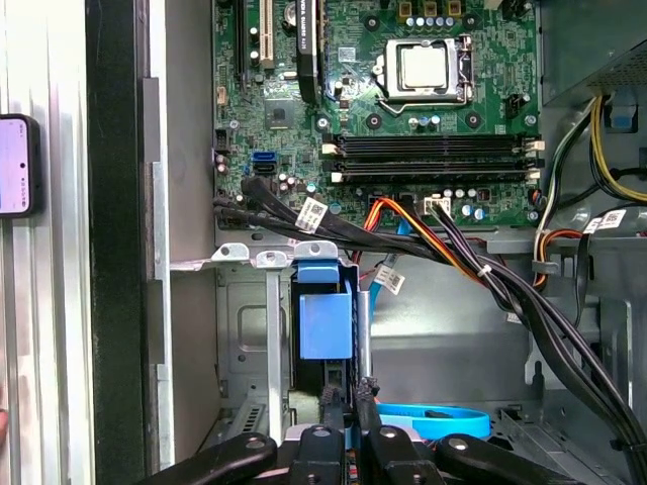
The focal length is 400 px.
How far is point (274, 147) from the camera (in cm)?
29.9
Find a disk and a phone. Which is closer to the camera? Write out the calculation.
Disk: at (326, 321), depth ≈ 16.1 cm
Phone: at (16, 168), depth ≈ 30.3 cm
Depths: 16.1 < 30.3
Closer to the camera: disk
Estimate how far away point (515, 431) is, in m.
0.280
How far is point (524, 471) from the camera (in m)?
0.093
